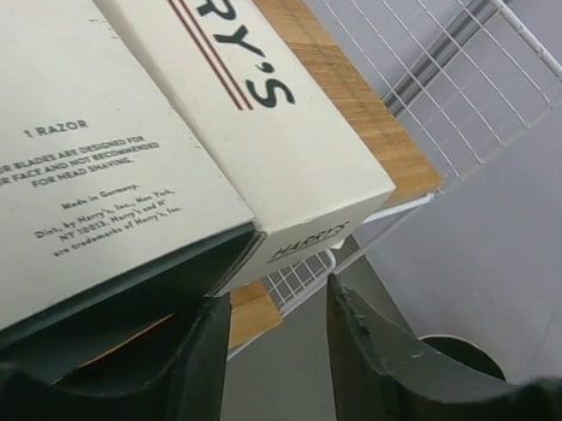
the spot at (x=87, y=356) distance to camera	3.3 inches
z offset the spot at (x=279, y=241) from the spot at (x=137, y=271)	1.2 inches
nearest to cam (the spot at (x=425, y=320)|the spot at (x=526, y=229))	the spot at (x=526, y=229)
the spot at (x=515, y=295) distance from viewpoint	27.3 inches
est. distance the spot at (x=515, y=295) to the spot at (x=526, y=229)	4.0 inches
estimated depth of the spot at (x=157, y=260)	3.2 inches
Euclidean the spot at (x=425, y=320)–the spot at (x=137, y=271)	31.5 inches
